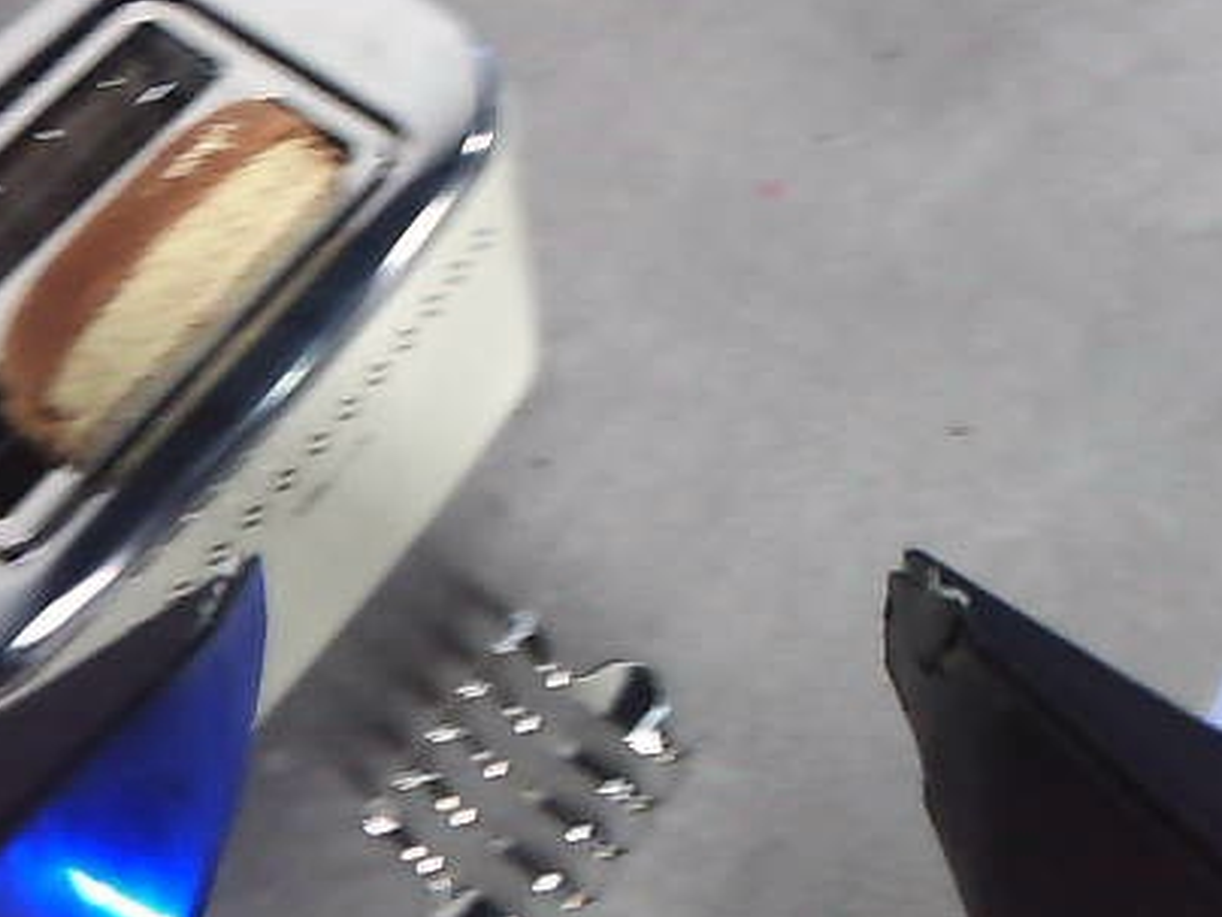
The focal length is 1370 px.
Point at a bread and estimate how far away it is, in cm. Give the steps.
Position in the image: (164, 264)
Opposite edges: (10, 418), (303, 120)
Apparent span = sqrt((303 - 10)^2 + (418 - 120)^2) = 418 px
True span: about 10.3 cm
Depth = focal length * true span / apparent span = 1370 * 10.3 / 418 = 33.8 cm
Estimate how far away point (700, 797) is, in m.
0.48
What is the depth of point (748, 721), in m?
0.49
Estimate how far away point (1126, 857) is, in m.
0.09
